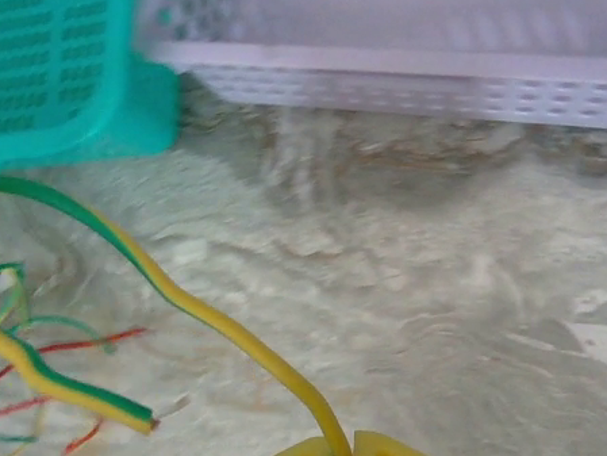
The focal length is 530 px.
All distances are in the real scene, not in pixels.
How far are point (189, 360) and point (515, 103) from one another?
225mm

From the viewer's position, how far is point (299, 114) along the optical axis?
1.052ft

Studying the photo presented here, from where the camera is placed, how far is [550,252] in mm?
263

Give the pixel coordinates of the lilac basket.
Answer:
(472, 80)

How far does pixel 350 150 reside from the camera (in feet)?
1.005

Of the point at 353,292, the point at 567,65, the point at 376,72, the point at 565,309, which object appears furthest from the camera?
the point at 353,292

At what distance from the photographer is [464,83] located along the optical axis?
0.232m

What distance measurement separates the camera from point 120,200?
13.63 inches

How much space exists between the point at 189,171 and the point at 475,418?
0.219 meters

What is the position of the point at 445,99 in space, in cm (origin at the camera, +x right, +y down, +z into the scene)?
(7.0, -6.3, 25.9)

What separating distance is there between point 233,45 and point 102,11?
181 millimetres

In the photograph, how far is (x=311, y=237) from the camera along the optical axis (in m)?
0.303

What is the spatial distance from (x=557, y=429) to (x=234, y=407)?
0.563 feet

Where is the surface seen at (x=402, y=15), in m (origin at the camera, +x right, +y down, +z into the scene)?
(0.057, -0.122, 0.310)

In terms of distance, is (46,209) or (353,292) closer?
(353,292)

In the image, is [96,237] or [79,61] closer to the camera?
[96,237]

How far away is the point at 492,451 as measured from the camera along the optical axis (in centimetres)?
25.1

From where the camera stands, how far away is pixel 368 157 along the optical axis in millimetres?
302
